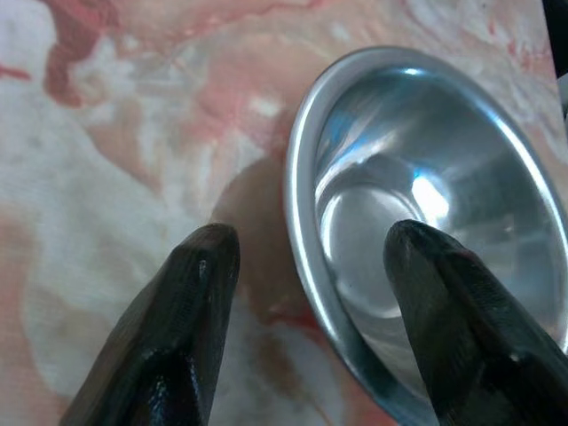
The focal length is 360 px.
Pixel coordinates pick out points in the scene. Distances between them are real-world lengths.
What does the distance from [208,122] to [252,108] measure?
0.02m

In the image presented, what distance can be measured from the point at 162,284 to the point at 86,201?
46mm

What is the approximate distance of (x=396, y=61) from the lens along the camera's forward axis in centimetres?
12.1

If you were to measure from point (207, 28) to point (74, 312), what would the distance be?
113 millimetres

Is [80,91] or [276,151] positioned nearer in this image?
[80,91]

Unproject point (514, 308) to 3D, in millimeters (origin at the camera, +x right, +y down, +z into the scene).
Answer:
(40, 16, 62)

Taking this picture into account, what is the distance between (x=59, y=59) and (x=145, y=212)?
57 millimetres

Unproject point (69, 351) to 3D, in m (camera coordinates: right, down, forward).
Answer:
(-0.052, 0.033, 0.087)

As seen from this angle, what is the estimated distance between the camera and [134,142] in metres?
0.11

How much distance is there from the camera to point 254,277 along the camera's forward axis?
11.6cm

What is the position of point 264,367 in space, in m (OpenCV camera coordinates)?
(-0.006, 0.046, 0.107)

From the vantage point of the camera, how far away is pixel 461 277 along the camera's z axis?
0.226 ft

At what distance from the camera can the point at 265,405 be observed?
0.10m

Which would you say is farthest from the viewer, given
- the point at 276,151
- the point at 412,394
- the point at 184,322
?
the point at 276,151

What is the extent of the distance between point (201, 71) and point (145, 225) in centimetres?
6.4

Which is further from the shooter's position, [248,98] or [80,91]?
[248,98]

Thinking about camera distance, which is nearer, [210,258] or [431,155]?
[210,258]

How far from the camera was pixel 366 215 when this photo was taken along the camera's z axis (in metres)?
0.15

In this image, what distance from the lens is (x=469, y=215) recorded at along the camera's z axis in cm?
15.5

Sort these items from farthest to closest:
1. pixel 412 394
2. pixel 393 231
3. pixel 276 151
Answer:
pixel 276 151
pixel 393 231
pixel 412 394

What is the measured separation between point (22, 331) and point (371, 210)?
121mm

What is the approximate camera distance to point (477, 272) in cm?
7.0

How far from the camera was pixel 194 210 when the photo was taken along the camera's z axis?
11.4 cm
